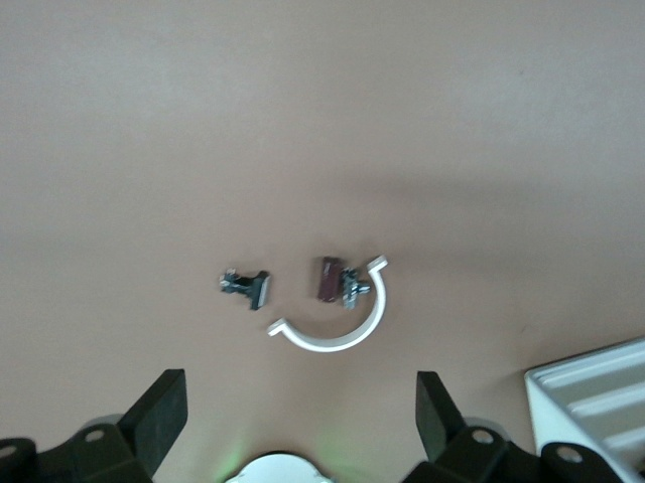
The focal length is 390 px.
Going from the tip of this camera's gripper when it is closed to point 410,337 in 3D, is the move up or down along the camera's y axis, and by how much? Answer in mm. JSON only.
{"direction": "down", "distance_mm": 82}

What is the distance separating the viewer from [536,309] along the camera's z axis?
61.5 cm

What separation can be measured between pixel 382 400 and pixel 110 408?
434 mm

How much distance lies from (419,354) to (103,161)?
1.756 ft

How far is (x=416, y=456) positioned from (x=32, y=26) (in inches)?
32.89

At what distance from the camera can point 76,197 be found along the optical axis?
51.2 centimetres

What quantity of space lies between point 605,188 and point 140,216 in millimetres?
660

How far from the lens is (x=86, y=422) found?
0.613m

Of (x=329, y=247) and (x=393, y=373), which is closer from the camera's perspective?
(x=329, y=247)

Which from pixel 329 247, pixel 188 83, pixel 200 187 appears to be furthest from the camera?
pixel 329 247

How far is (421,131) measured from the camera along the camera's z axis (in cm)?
52.0

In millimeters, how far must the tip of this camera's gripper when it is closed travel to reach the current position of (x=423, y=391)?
53

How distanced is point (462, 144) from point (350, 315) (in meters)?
0.292

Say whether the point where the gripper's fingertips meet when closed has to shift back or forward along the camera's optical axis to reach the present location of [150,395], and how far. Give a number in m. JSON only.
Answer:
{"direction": "back", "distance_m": 0.037}

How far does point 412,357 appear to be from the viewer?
62.3 cm

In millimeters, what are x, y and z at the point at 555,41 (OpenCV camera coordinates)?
(296, -263, 499)

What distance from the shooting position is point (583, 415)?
55.9 cm

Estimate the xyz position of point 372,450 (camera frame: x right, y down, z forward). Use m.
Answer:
(0.081, 0.354, 0.672)

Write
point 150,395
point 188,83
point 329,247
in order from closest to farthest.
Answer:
point 150,395
point 188,83
point 329,247

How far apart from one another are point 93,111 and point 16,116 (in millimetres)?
92

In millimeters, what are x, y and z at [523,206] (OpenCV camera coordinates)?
(286, -57, 562)

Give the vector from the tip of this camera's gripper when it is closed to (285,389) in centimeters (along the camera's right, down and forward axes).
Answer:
(-5.4, 16.8, 45.9)

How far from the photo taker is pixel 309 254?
0.559 metres

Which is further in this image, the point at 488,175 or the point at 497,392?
the point at 497,392

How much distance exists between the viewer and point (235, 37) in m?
0.470

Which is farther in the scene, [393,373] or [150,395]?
[393,373]

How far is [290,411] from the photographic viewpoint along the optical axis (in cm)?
63.5
